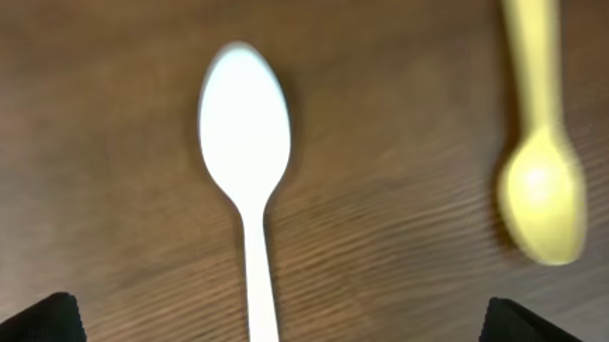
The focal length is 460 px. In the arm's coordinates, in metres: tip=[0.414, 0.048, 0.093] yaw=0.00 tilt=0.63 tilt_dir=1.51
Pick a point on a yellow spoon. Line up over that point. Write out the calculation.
Yellow spoon: at (545, 180)
Going straight down, the gripper lands at: (269, 280)
Offset right in the image ≈ 0.116 m
Offset up in the image ≈ 0.043 m
Image right, in the arm's axes = (cos(yaw), sin(yaw)) = (cos(0.00), sin(0.00)) = (1.000, 0.000)
Image up, in the arm's axes = (-sin(yaw), cos(yaw)) = (0.000, 1.000)
Move = offset right * image right + offset up * image up = 0.116 * (1.000, 0.000) + 0.043 * (0.000, 1.000) = (0.116, 0.043) m
Goal = tip + move = (0.414, 0.048) + (0.116, 0.043) = (0.530, 0.091) m
Distance to move = sqrt(0.116^2 + 0.043^2) = 0.124 m
Lined up already (within 0.02 m)? 0.124 >= 0.02, so no
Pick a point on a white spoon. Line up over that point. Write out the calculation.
White spoon: at (245, 140)
Going straight down, the gripper lands at: (269, 280)
Offset right in the image ≈ -0.012 m
Offset up in the image ≈ 0.058 m
Image right, in the arm's axes = (cos(yaw), sin(yaw)) = (cos(0.00), sin(0.00)) = (1.000, 0.000)
Image up, in the arm's axes = (-sin(yaw), cos(yaw)) = (0.000, 1.000)
Move = offset right * image right + offset up * image up = -0.012 * (1.000, 0.000) + 0.058 * (0.000, 1.000) = (-0.012, 0.058) m
Goal = tip + move = (0.414, 0.048) + (-0.012, 0.058) = (0.402, 0.106) m
Distance to move = sqrt((-0.012)^2 + 0.058^2) = 0.059 m
Lined up already (within 0.02 m)? 0.059 >= 0.02, so no
